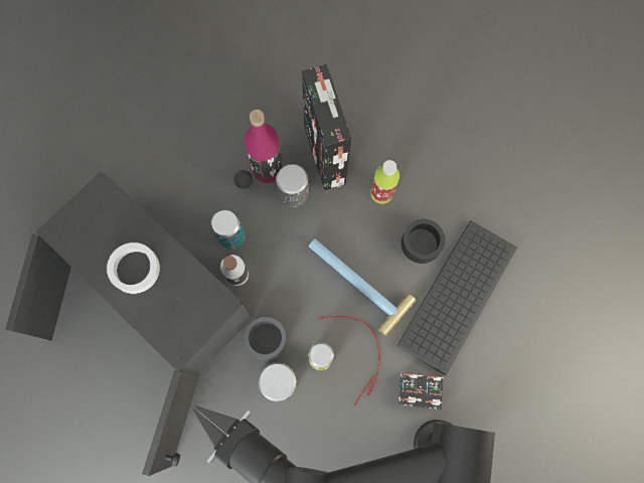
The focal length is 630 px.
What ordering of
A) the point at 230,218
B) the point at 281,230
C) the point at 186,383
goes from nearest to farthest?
the point at 186,383, the point at 230,218, the point at 281,230

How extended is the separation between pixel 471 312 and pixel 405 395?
252 millimetres

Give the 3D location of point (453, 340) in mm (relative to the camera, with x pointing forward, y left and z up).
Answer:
(1477, -306, -231)

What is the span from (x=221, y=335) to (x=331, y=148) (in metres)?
0.461

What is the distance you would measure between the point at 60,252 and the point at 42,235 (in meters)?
0.054

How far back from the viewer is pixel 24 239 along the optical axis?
1.546 m

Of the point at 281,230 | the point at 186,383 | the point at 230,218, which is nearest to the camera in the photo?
the point at 186,383

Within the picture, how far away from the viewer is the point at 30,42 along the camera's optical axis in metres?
1.680

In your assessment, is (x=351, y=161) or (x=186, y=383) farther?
(x=351, y=161)

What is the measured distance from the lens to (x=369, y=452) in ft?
4.691

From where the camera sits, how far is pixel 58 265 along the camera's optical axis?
145.8cm

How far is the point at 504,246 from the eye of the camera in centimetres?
153.5

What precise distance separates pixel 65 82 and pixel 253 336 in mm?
830

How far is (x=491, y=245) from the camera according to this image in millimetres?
1535

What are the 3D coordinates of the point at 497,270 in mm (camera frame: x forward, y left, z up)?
(1520, -420, -69)

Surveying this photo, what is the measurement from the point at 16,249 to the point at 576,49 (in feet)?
4.986

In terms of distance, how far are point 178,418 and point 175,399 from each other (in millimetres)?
93

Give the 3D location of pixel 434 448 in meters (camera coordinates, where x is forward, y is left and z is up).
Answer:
(0.953, -0.168, -0.310)

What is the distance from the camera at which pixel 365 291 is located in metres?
1.498

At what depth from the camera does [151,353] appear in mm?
1480

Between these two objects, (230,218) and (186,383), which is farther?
(230,218)

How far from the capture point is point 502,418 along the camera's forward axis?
1.451m
